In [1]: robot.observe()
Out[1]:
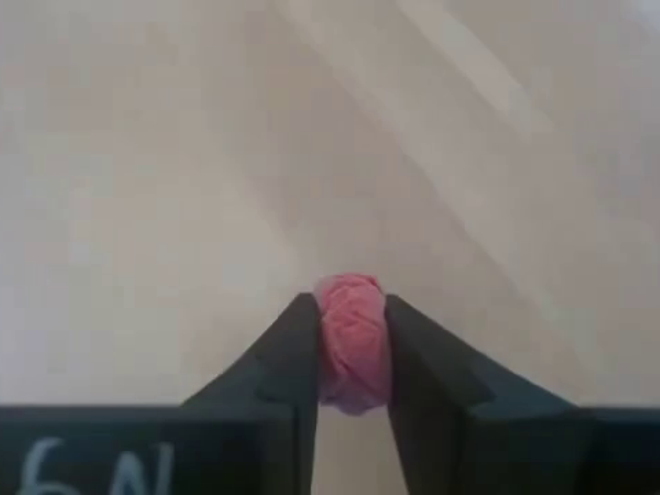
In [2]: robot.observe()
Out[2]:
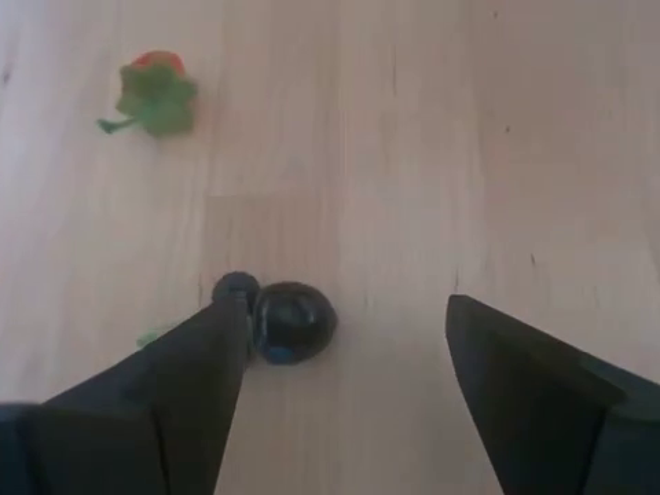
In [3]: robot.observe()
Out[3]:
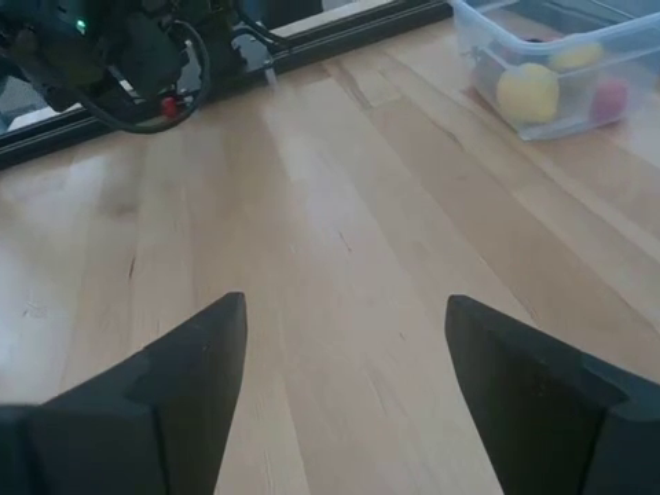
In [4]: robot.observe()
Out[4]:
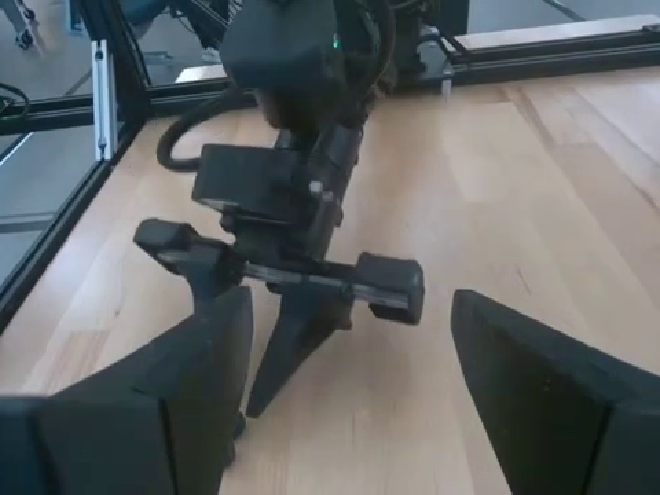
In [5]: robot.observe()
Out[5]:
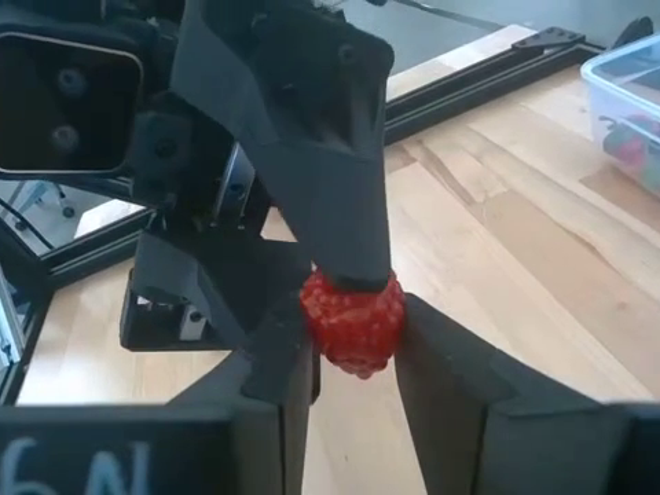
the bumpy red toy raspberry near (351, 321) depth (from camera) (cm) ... 9.2
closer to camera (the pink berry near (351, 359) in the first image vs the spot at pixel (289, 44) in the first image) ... pink berry near (351, 359) in the first image
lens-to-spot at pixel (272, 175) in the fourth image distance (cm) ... 21.8
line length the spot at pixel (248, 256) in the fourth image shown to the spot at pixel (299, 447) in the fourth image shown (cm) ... 10.9
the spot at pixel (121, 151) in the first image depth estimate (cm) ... 16.5
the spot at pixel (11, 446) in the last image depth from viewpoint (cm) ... 3.2
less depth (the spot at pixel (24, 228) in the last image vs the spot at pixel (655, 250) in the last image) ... spot at pixel (655, 250) in the last image
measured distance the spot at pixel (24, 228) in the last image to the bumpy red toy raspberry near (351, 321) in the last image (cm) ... 56.2
